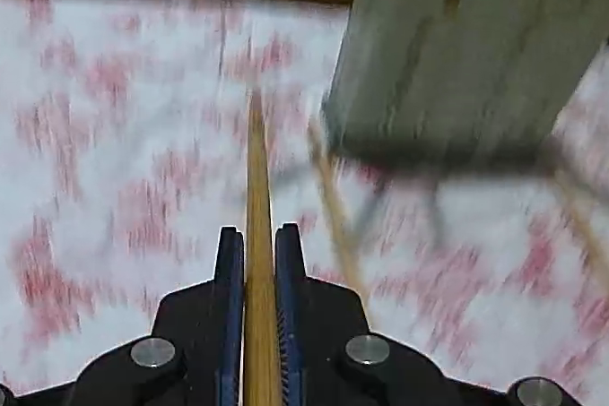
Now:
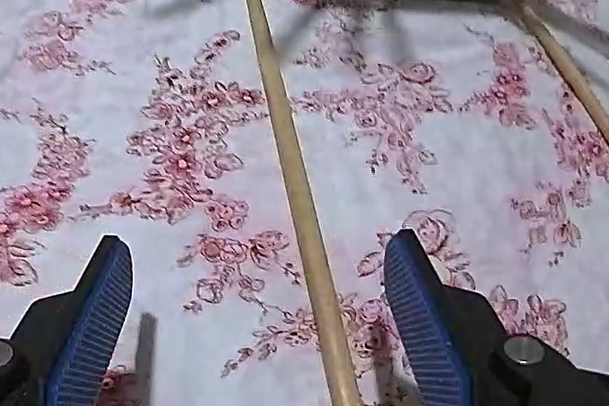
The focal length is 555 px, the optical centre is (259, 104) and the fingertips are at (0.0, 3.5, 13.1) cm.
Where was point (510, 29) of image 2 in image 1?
[543, 195]
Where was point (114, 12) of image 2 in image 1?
[198, 182]
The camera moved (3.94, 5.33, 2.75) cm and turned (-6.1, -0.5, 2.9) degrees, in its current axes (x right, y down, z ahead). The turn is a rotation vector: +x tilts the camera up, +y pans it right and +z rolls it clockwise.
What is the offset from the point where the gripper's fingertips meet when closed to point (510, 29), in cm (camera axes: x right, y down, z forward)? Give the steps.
Same point in image 1: (543, 195)
Lens distortion: too large to triangulate
Depth ≈ 26.3 cm
Right of the camera ≈ 12.9 cm
Down from the camera ≈ -3.9 cm
Offset = (right, down, depth) - fingertips = (12.9, -3.9, 26.3) - (0.0, 3.5, 13.1) = (12.9, -7.4, 13.2) cm
Between the fingers? no
